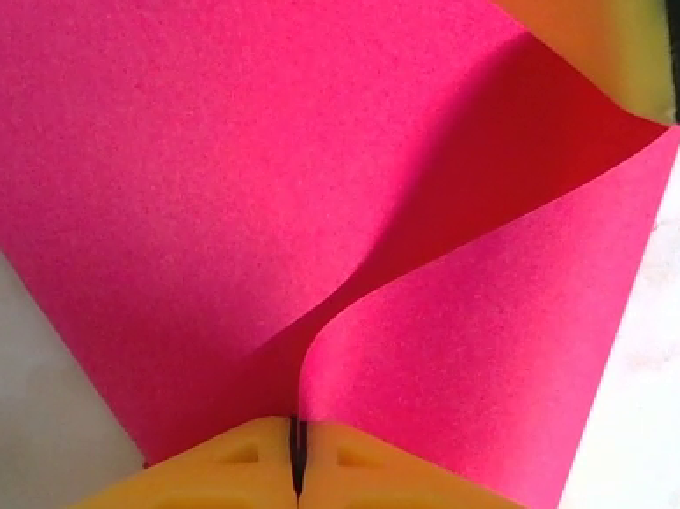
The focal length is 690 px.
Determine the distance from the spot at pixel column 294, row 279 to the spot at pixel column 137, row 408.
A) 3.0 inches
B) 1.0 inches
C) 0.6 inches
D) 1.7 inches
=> B
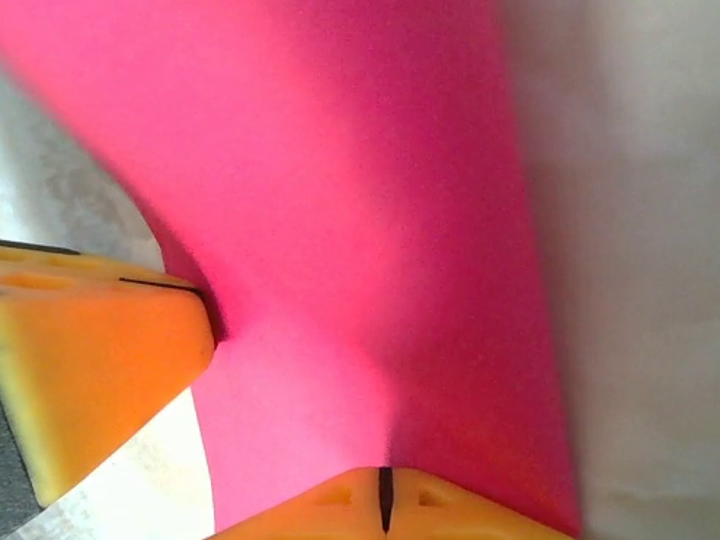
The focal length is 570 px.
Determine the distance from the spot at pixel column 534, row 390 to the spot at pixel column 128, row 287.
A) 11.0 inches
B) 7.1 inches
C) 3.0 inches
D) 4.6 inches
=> C
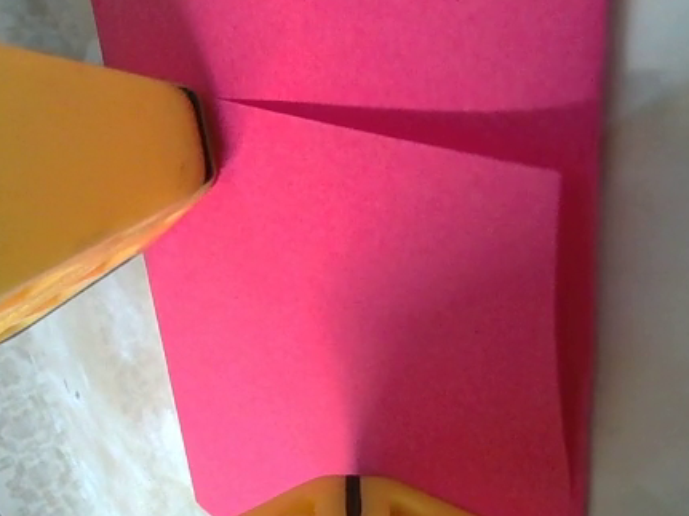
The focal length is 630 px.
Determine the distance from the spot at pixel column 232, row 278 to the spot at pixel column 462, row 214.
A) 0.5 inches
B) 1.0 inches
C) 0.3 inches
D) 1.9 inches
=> D
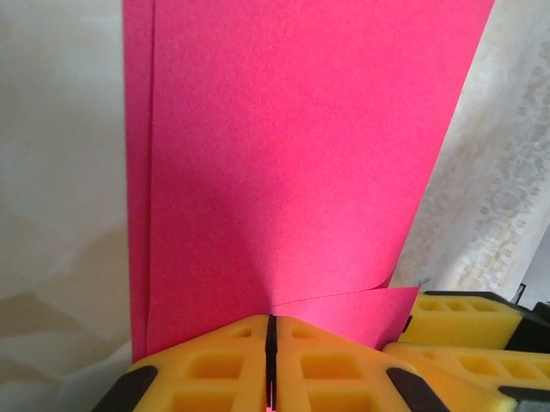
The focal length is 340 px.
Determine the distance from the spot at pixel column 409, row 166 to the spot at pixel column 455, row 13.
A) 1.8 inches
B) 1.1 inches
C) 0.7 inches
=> A
